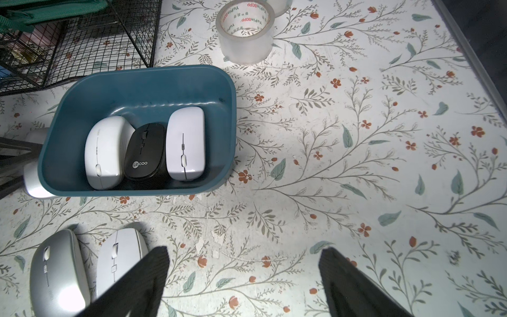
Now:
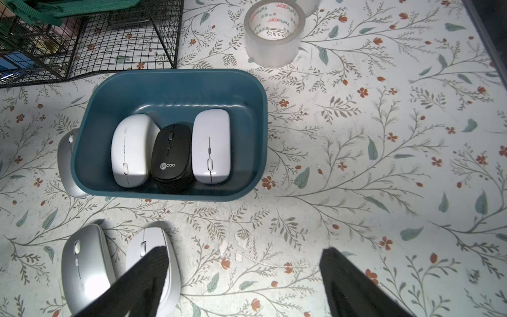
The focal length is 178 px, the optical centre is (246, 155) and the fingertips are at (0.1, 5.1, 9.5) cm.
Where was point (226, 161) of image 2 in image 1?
[200, 157]
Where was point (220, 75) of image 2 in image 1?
[192, 71]
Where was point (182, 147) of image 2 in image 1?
[156, 145]
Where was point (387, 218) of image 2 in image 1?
[364, 204]
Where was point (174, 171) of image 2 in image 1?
[146, 168]
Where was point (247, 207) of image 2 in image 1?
[223, 202]
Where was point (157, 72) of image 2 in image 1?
[129, 71]
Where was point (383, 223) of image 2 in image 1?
[361, 209]
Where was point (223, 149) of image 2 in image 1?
[197, 145]
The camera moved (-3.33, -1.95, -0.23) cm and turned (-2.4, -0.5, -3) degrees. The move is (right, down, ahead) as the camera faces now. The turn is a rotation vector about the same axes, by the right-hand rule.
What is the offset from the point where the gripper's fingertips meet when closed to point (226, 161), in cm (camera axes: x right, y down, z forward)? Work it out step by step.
Same point in image 1: (200, 157)
Lens distortion: small
Without the rotation = (200, 157) rotated by (2.4, 0.5, 3) degrees = (202, 147)
Disparity in x = 202 - 226 = -24 px
Pixels from centre = 202 - 246 = -44 px
Depth = (focal length * move right - pixels from centre * move ahead) / disparity = (178 * (-3.33) - (-44) * (-0.23)) / (-24) = (-592.74 - 10.12) / (-24) = -602.86 / (-24) = 25.1 cm
Right of the camera = (x - centre x) * depth / focal length = (226 - 246) * 25.1 / 178 = -2.8 cm
Down from the camera = (y - centre y) * depth / focal length = (161 - 155) * 25.1 / 178 = 0.8 cm
Offset = (right, down, depth) - fingertips = (-2.8, 0.8, 25.1) - (0.1, 5.1, 9.5) = (-2.9, -4.3, 15.6) cm
Would closing now pinch that exact spot? no
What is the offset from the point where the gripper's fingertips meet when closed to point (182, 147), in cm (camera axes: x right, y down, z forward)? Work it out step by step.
Same point in image 1: (156, 145)
Lens distortion: small
Without the rotation = (156, 145) rotated by (2.4, 0.5, 3) degrees = (158, 133)
Disparity in x = 158 - 182 = -24 px
Pixels from centre = 158 - 246 = -88 px
Depth = (focal length * move right - pixels from centre * move ahead) / disparity = (178 * (-3.33) - (-88) * (-0.23)) / (-24) = (-592.74 - 20.24) / (-24) = -612.98 / (-24) = 25.5 cm
Right of the camera ~ -9.1 cm
Down from the camera ~ -1.0 cm
Offset = (right, down, depth) - fingertips = (-9.1, -1.0, 25.5) - (0.1, 5.1, 9.5) = (-9.2, -6.1, 16.0) cm
Would closing now pinch that exact spot? no
